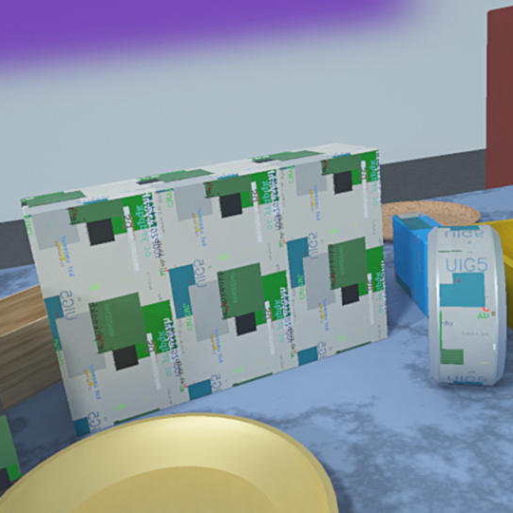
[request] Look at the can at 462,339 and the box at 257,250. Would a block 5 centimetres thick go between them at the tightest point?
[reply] no
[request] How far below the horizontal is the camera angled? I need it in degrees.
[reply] 18
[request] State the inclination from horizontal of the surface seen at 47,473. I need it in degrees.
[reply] 49
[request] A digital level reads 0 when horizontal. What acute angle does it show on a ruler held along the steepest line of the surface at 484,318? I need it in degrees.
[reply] 75
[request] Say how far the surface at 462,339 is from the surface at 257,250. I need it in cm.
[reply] 12
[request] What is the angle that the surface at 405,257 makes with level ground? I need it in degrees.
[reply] 90
